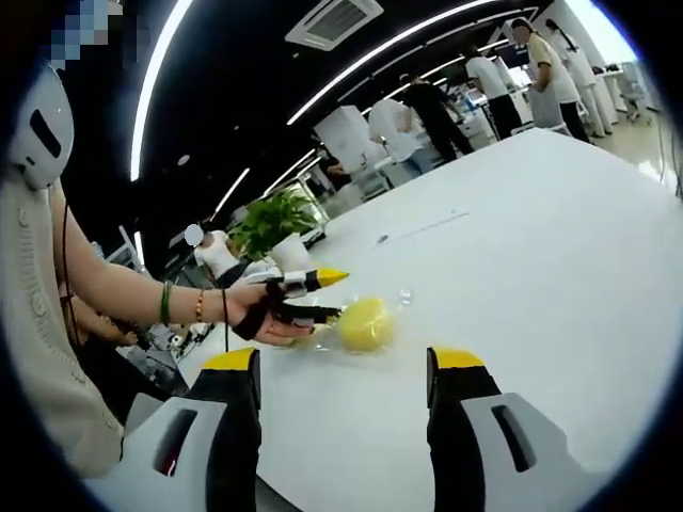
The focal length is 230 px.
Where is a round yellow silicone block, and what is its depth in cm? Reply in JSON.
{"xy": [366, 322], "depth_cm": 28.8}
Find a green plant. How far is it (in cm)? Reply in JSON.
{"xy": [279, 216], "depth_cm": 85.2}
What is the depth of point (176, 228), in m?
4.433
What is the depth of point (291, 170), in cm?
514.4
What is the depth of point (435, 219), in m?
0.519
